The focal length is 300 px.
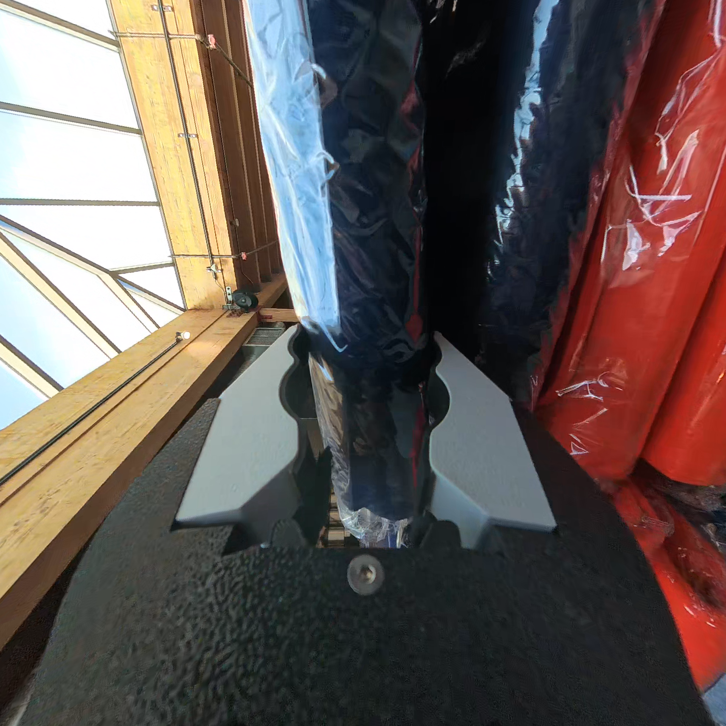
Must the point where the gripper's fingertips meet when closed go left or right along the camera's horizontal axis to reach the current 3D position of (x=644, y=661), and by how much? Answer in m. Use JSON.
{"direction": "right", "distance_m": 0.041}

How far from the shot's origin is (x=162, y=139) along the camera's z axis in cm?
402.0

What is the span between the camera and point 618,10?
3.19 inches

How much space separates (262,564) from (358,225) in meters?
0.080

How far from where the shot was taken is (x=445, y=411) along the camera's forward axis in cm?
9.4

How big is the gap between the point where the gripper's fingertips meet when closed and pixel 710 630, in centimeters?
23.1

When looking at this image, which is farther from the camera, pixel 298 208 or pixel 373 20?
pixel 298 208

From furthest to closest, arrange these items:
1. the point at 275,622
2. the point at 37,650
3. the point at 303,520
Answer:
the point at 37,650
the point at 303,520
the point at 275,622

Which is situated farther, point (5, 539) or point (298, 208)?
point (5, 539)

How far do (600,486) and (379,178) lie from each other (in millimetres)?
198

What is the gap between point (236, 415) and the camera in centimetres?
8.6

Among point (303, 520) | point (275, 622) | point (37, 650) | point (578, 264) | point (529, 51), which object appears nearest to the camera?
point (275, 622)

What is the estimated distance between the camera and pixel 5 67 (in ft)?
9.942

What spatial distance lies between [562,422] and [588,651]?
0.151 m

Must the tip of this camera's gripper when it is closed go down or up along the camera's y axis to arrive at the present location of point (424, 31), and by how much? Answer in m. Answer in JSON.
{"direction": "up", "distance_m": 0.062}

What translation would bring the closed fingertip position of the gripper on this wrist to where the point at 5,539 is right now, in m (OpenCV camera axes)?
(-1.897, 0.952, 1.466)

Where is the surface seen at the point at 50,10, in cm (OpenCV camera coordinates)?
(-327.4, -368.9, 318.7)

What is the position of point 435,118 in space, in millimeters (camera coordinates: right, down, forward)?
(25, -86, 108)

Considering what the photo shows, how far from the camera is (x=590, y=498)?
2.58 inches

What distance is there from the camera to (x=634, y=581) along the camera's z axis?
5.3 cm

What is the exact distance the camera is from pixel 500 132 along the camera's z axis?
0.101 m

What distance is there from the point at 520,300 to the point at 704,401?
101mm

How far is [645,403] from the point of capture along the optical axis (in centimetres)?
14.3

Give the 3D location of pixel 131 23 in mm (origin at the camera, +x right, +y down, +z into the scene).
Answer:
(-2674, -3917, 3511)

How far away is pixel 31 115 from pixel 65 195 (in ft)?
2.427

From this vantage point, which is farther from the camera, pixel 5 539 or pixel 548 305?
pixel 5 539

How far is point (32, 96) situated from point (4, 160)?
0.758 metres
